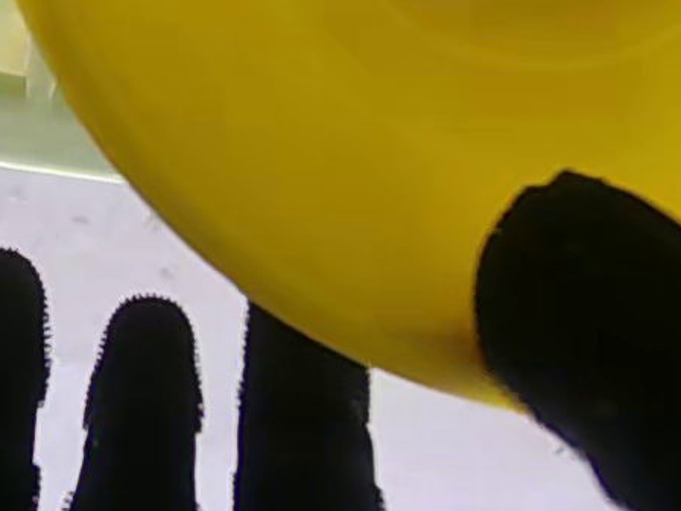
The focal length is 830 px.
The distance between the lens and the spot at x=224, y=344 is 31.5 cm.
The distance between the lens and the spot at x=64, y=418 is 28.2 cm.
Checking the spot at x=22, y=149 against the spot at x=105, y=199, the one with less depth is the spot at x=22, y=149.
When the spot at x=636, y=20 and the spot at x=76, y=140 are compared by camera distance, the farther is the spot at x=76, y=140.
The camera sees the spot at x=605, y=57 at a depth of 16.1 cm.
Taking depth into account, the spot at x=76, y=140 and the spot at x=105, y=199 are 6.4 cm apart.
